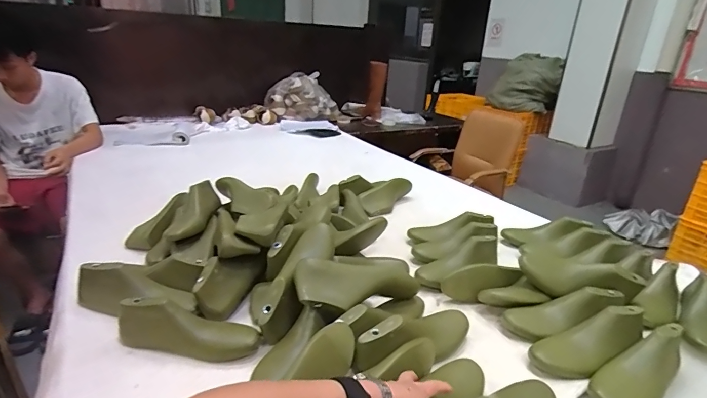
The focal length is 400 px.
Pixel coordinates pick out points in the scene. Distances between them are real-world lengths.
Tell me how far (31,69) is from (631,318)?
1.936 metres

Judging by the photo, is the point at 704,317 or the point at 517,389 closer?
the point at 517,389

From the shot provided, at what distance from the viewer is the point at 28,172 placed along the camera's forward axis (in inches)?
64.76

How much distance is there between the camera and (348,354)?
61.6cm

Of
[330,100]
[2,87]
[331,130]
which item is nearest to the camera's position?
[2,87]

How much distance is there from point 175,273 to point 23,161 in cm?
132.5

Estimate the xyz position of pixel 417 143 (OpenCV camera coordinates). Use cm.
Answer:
(42.8, -37.1, 264.3)

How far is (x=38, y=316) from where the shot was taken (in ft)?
5.415

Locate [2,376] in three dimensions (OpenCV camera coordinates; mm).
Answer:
(-955, 485, 1077)

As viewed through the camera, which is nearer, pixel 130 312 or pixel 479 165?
pixel 130 312

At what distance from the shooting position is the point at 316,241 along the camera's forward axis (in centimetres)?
83.6

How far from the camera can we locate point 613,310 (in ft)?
2.400

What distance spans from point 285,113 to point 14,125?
4.086 feet

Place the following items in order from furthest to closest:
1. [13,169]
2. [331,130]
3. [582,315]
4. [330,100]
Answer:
1. [330,100]
2. [331,130]
3. [13,169]
4. [582,315]

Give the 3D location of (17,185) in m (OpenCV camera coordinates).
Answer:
(-1.395, -0.058, 1.644)

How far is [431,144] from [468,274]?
1.919 m

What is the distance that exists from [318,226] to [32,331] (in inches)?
59.60

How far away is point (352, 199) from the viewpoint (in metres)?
1.274

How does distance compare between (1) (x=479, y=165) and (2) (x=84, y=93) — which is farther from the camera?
(1) (x=479, y=165)

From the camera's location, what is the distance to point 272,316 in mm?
694

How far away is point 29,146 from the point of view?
1.600m

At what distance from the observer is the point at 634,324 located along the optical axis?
2.423ft

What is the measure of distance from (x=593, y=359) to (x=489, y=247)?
352mm
